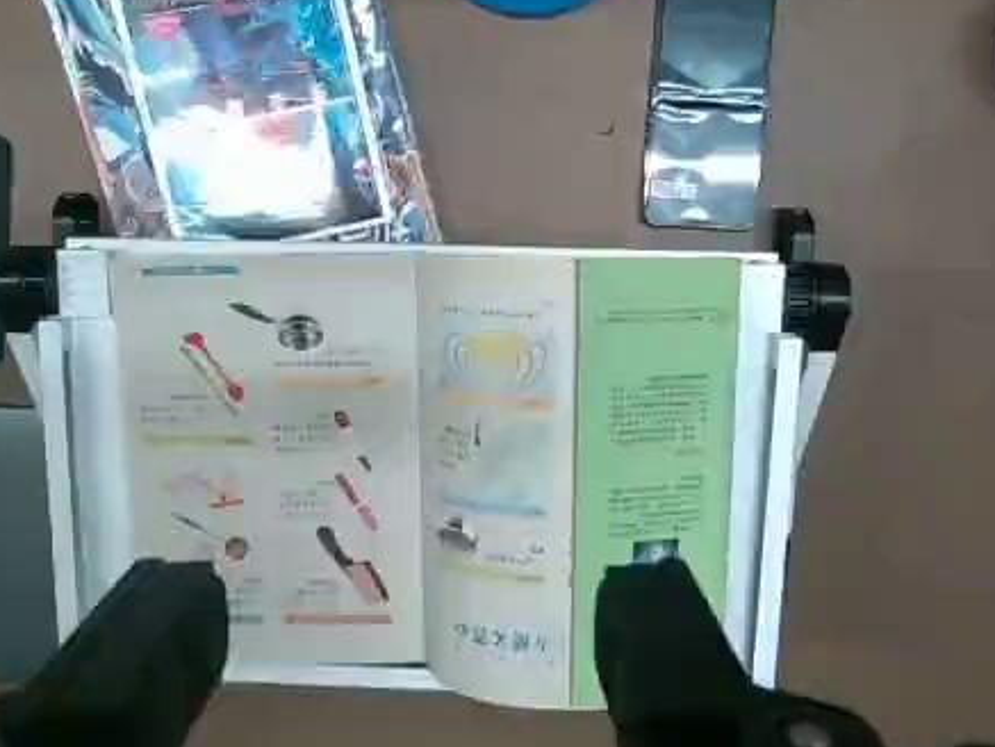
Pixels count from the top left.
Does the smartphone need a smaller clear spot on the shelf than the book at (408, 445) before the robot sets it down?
yes

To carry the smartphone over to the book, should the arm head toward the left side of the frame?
yes

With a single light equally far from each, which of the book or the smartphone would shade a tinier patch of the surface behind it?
the smartphone

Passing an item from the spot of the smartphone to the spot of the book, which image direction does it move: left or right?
left

